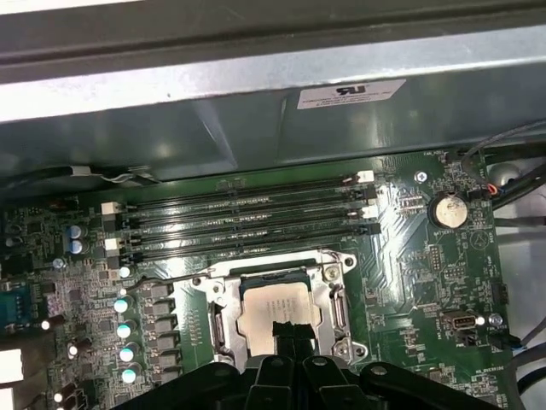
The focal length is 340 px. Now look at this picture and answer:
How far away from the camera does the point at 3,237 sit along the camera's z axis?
0.201 m

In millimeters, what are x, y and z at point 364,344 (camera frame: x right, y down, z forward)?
(57, 84, 209)

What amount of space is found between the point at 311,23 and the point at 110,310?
20.5 cm

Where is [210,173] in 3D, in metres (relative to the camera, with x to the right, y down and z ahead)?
(-0.038, -0.021, 0.205)

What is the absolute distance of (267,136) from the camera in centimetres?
13.8

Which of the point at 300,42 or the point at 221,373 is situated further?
the point at 221,373

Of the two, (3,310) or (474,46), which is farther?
(3,310)

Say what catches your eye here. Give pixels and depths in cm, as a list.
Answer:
- green motherboard (418, 272): 21.1 cm
- cpu (277, 306): 20.1 cm

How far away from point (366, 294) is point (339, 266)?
2.6cm

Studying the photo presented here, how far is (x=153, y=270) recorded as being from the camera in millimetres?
208

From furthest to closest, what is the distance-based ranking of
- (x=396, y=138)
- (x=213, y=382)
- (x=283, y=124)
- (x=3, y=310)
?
(x=3, y=310)
(x=396, y=138)
(x=283, y=124)
(x=213, y=382)

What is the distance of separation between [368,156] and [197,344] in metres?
0.156

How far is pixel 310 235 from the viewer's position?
209 millimetres

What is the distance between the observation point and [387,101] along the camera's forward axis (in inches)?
4.40

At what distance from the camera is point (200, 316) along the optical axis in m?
0.207

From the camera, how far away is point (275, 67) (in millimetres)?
62

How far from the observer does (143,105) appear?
2.42 inches

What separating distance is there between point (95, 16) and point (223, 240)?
158mm
